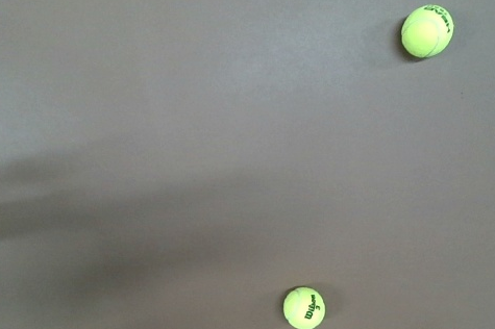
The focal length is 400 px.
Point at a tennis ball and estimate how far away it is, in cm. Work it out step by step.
Pixel: (426, 31)
Edge pixels: (401, 31), (452, 31)
Size in the image = 452 - 401 = 51 px
Actual size ≈ 6.6 cm
Distance from the camera = focal length * actual size / size in the image = 400 * 6.6 / 51 = 51.8 cm
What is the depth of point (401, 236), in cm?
67.4
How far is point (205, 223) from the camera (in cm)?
66.8
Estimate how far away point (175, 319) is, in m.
0.713
